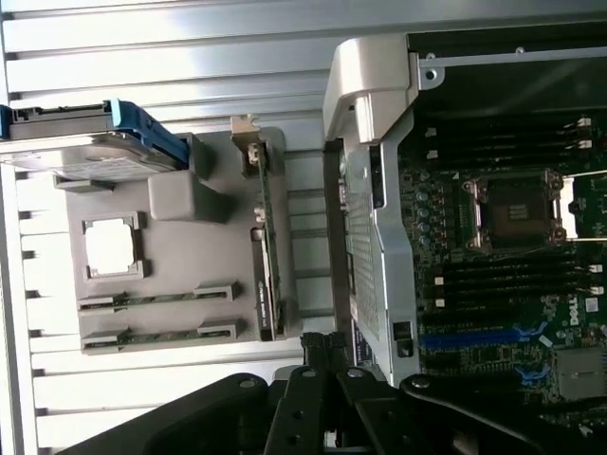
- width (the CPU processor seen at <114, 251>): 0.051 meters
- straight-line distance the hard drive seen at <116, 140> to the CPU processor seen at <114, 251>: 0.153 meters
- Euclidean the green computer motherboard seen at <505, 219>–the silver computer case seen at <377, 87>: 0.224 meters
